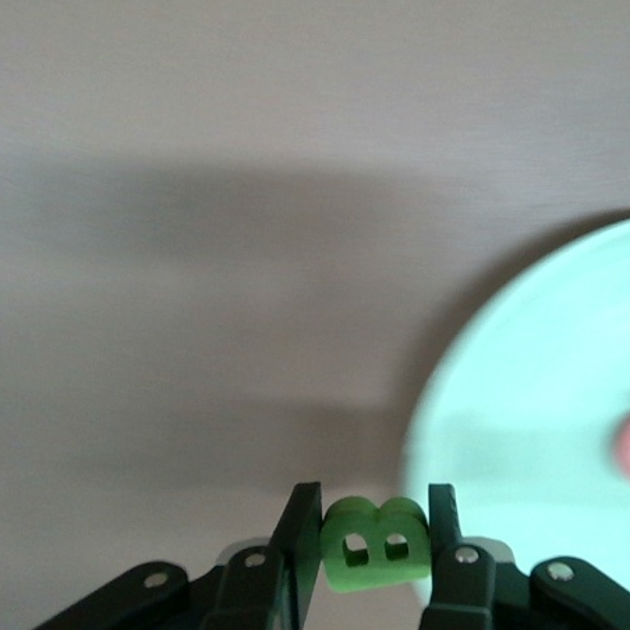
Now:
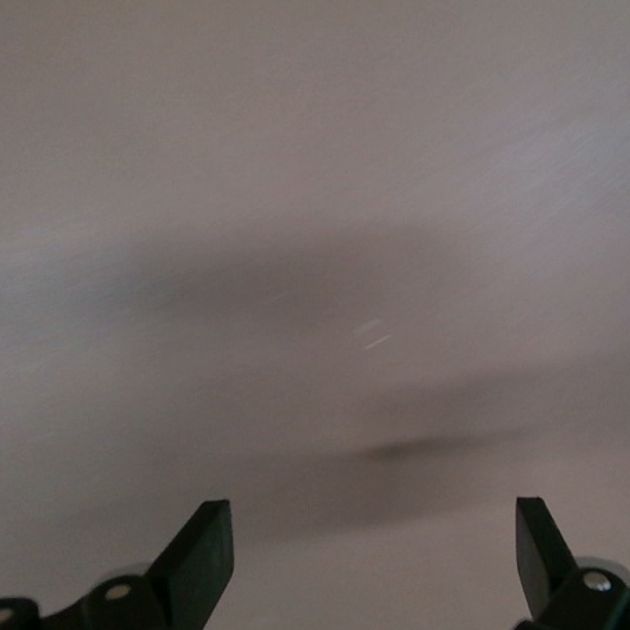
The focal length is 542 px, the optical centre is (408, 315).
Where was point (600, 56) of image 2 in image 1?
[254, 145]
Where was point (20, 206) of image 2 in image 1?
out of view
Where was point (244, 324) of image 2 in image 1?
out of view
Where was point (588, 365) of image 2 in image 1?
[194, 449]
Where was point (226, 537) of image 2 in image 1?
on the gripper
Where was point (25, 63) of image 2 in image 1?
out of view
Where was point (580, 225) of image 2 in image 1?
[206, 309]
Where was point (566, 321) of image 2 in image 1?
[178, 400]
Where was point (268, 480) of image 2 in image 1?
out of view
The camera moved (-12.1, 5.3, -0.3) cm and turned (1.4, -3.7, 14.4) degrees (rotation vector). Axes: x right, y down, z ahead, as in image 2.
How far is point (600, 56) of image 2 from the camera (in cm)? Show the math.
In image 1: (254, 145)
Lens distortion: small
With the camera's turn undone = (254, 145) rotated by (-1.4, 3.7, -14.4) degrees = (257, 200)
Parallax in x = 257 − 600 = -343 px
Pixels from centre = 257 − 408 = -151 px
Depth = (focal length × move right − pixels from centre × move ahead) / parallax = (542 × (-12.1) − (-151) × (-0.3)) / (-343) = (-6558.2 − 45.3) / (-343) = -6603.5 / (-343) = 19.3 cm
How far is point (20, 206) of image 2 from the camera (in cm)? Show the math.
In image 1: out of view, so can't triangulate
Estimated depth ≈ 19.4 cm
